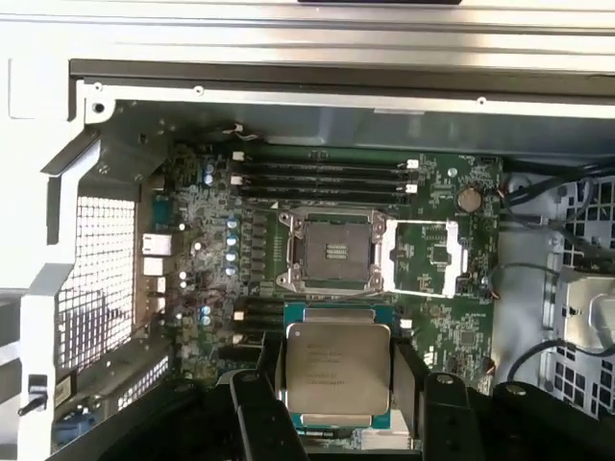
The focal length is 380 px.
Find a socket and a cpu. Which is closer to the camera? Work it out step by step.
Socket: at (332, 252), depth ≈ 33.5 cm
Cpu: at (338, 367), depth ≈ 15.5 cm
Compare the depths: 15.5 < 33.5
Closer: cpu
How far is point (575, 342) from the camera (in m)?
0.26
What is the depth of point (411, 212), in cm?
33.6
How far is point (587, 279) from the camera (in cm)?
25.4
